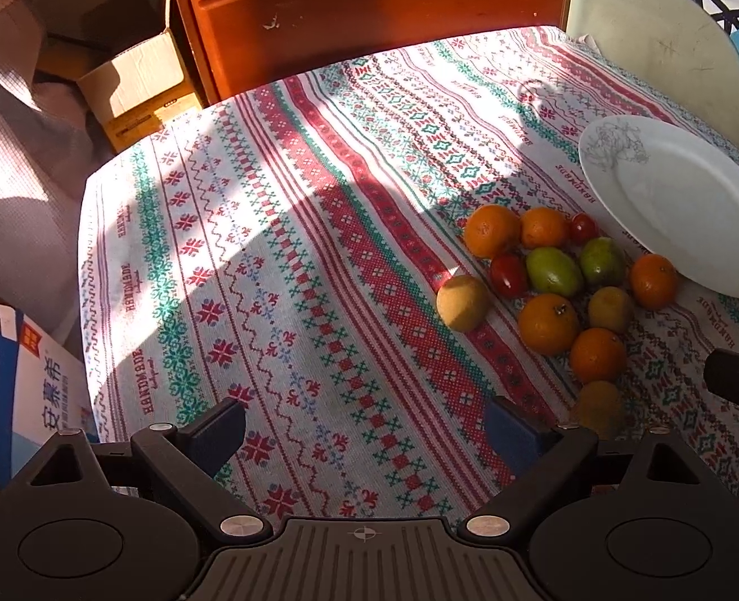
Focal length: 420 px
Tell me the distance from the viewpoint to the surface at (661, 192). Roughly is fine.

~26 cm

Roughly how much farther back than the surface at (435, 375) is the surface at (169, 31)? Roughly is fine.

~17 cm

Is the surface at (328, 182) farther from the camera than the surface at (13, 303)? Yes or no?

No

how far apart the surface at (435, 375) and the surface at (346, 181)
Roughly is fine.

~14 cm

Tell me the distance from the camera to the surface at (609, 92). Roughly is fine.

~34 cm

Find the distance between the surface at (346, 181) and the camera. Roughly is fine.

~27 cm

Not the pixel distance, the real one: how far is the surface at (13, 303) from the surface at (328, 182)? Roughly is fine.

~41 cm

